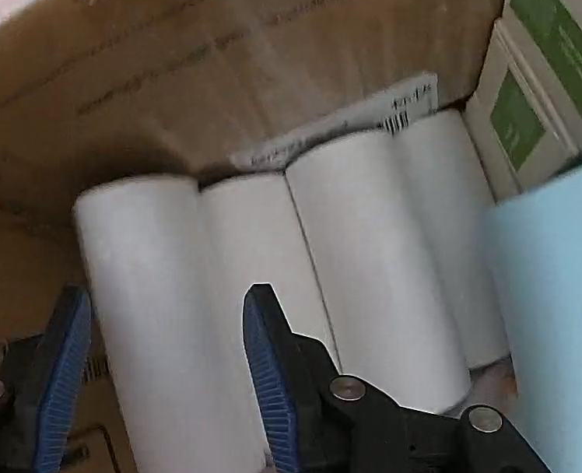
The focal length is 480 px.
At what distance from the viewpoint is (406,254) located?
0.558 ft

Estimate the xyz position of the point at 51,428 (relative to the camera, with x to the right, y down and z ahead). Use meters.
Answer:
(-0.040, 0.036, 0.074)

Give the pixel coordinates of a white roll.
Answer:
(153,332)

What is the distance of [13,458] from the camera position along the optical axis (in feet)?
0.205

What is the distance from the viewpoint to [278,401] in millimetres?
89

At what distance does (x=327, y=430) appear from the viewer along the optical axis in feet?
0.262

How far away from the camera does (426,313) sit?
6.61 inches

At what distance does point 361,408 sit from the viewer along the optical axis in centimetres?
8.0

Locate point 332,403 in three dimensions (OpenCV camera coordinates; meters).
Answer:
(0.008, 0.029, 0.081)

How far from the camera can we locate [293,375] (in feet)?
0.292

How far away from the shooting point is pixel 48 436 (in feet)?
0.236
